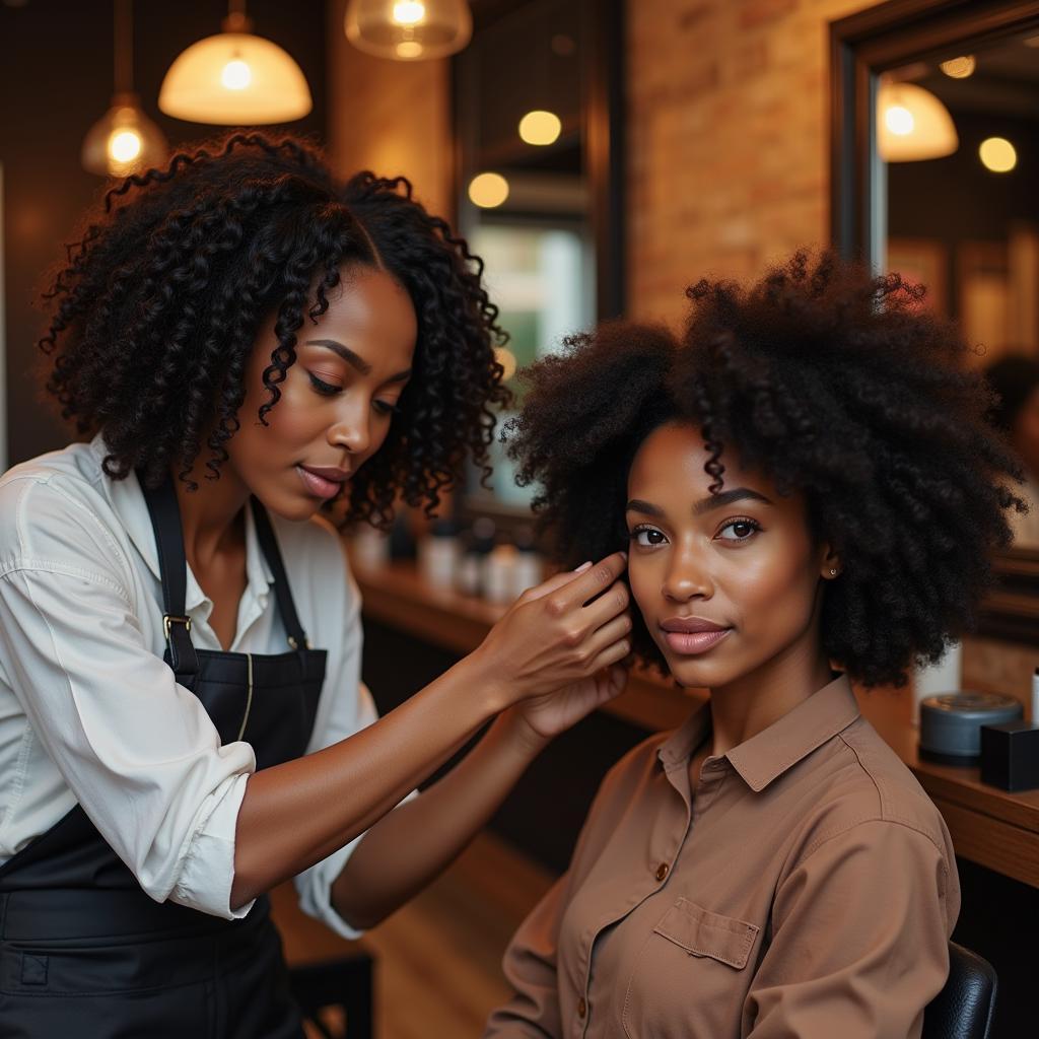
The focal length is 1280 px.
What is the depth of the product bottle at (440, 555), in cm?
344.5
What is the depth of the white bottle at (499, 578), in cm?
310.2
